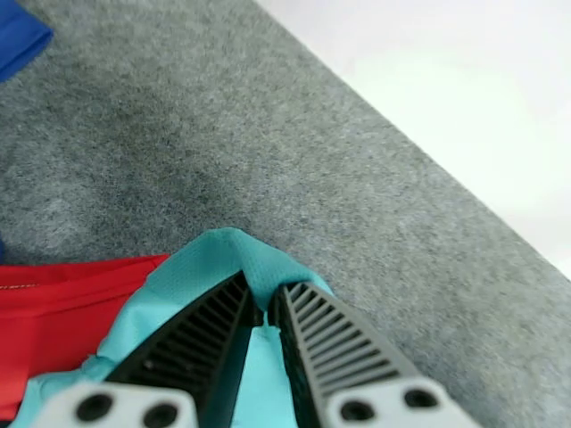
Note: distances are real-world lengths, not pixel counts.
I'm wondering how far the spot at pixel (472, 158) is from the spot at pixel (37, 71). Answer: 28.8 cm.
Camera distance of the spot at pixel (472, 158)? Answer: 30.1 cm.
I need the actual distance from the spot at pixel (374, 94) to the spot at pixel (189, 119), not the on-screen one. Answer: 13.8 cm.
